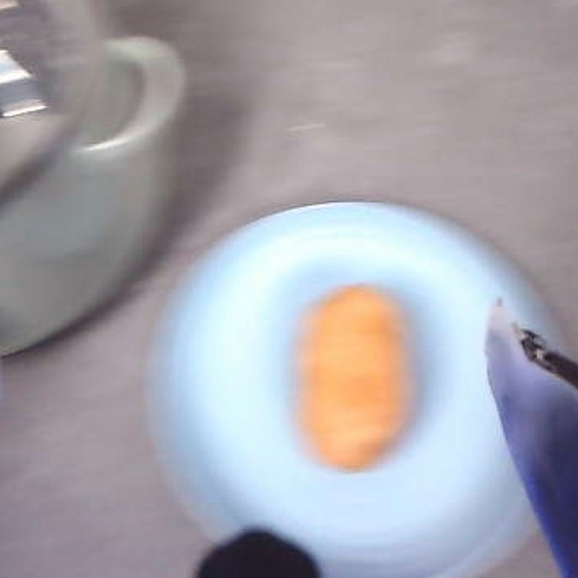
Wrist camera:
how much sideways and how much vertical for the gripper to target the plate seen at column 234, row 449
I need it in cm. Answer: 0.6 left, 18.8 down
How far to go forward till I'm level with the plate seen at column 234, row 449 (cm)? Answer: 19.5
